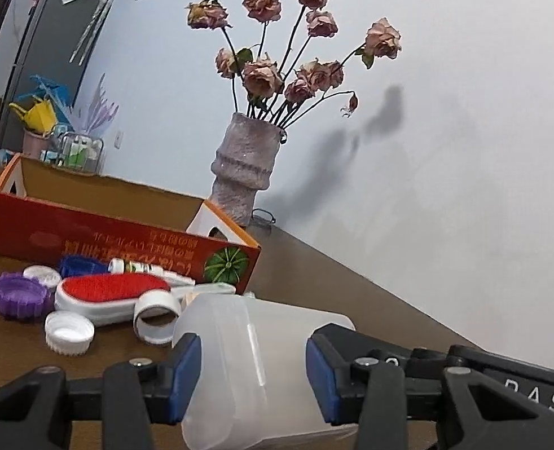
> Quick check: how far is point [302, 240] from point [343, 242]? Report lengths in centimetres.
around 12.2cm
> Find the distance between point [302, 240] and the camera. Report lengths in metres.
around 1.056m
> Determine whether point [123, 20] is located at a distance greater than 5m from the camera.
no
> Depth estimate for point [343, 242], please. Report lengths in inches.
around 38.4in
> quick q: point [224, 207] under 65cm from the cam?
no
